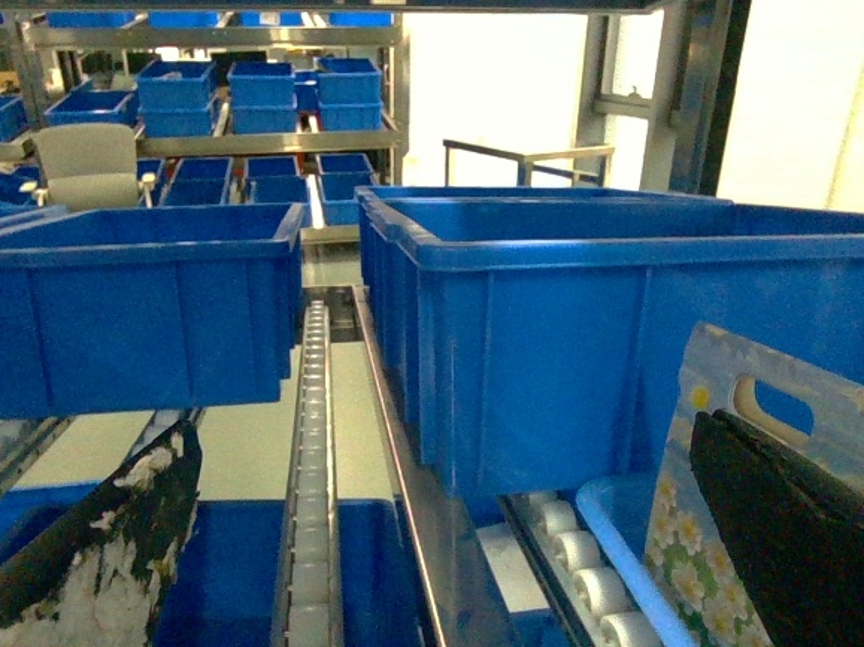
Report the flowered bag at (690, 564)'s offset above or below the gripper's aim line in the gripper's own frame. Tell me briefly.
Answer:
Move the gripper 7.6 inches down.
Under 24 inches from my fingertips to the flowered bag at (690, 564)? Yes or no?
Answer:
yes
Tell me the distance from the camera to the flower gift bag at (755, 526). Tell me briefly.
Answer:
Somewhere near 3.4 inches.
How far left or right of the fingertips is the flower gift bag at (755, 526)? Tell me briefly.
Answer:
Something like 1.7 inches right.
